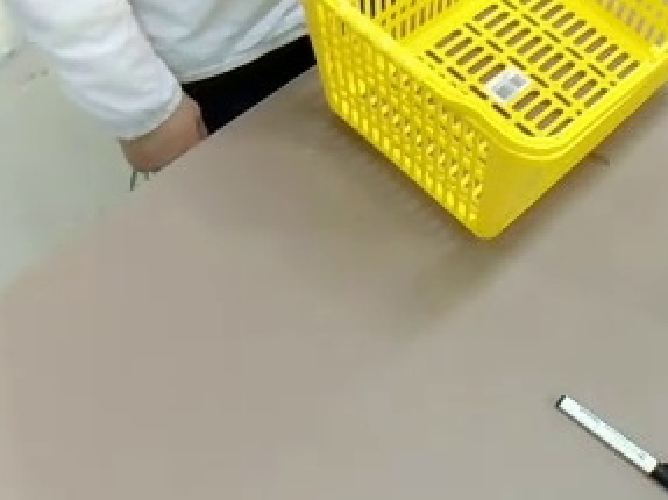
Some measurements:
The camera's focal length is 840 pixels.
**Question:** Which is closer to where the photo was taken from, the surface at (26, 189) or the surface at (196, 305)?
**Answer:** The surface at (196, 305) is nearer the lens.

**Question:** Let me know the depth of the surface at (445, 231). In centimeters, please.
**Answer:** Estimated at 67.0 cm.

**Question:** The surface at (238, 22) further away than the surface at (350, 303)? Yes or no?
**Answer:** yes

